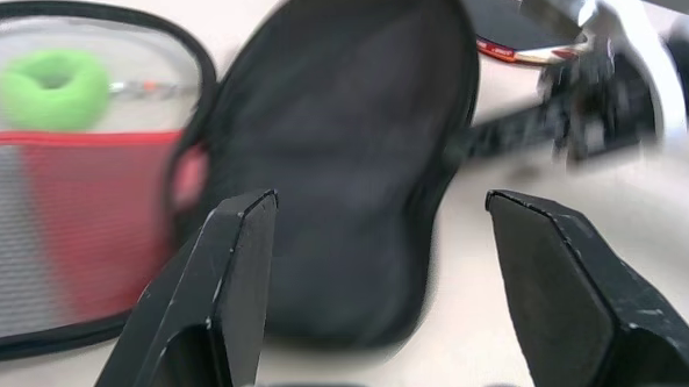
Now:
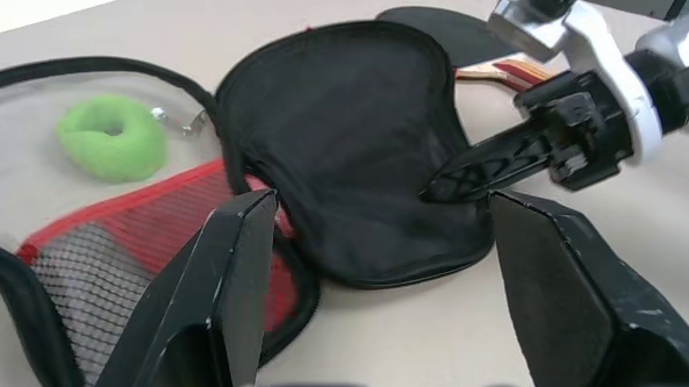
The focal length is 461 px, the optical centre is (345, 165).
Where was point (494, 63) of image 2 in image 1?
[549, 52]
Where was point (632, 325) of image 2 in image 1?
on the gripper
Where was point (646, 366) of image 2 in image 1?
on the gripper
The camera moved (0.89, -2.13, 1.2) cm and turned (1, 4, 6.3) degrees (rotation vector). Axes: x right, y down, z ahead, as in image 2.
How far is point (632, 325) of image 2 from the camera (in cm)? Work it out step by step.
Same point in image 1: it moves with the camera, so can't triangulate
Depth by eye: about 6.1 cm
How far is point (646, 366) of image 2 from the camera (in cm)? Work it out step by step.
Same point in image 1: it moves with the camera, so can't triangulate
Depth by eye: about 6.2 cm
